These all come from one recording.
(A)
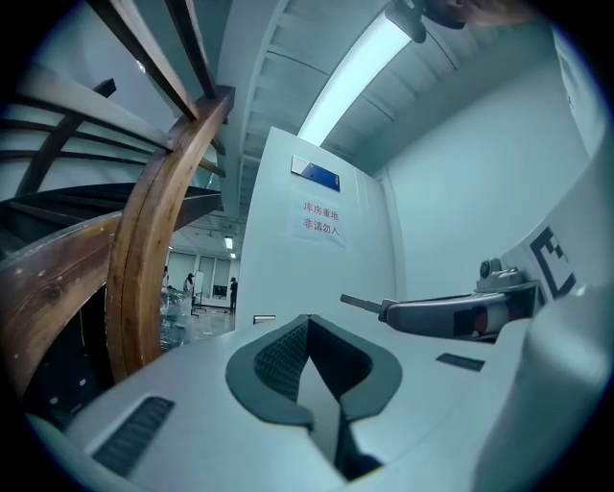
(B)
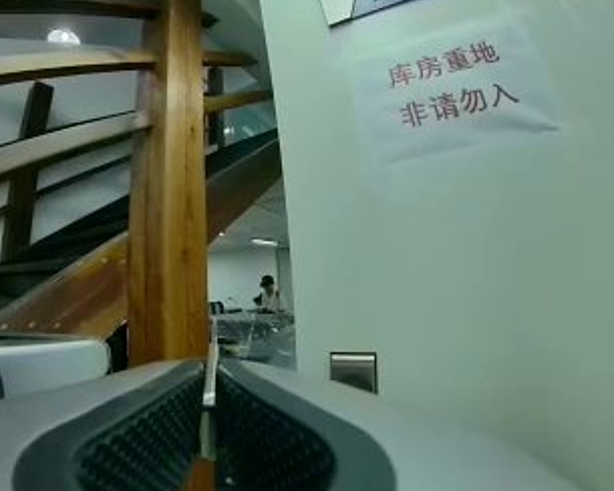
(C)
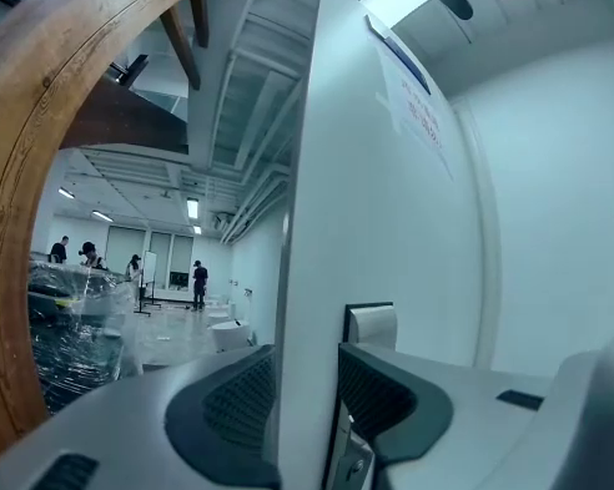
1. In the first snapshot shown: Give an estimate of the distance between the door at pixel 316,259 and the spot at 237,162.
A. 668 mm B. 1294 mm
B
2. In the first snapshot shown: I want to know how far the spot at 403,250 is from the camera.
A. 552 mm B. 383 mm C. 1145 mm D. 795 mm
D
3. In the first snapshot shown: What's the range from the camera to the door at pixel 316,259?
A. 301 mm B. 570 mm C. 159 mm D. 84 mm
B
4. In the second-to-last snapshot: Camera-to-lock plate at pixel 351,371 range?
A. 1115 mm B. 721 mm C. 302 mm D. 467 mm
D
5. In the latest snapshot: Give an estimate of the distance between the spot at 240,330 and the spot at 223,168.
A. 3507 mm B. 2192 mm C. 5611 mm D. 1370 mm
B
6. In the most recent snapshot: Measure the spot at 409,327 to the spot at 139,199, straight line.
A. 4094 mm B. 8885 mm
A
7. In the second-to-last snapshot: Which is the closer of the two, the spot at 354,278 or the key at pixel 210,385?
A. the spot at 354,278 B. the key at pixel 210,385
B
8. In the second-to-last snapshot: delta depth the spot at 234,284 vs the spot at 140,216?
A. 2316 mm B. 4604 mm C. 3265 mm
A
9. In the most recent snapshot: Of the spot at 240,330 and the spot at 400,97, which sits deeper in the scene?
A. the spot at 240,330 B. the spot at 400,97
A
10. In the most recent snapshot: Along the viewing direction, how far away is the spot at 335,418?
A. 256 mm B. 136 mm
B
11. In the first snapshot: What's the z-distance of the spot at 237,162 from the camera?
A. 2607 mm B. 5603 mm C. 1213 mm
C
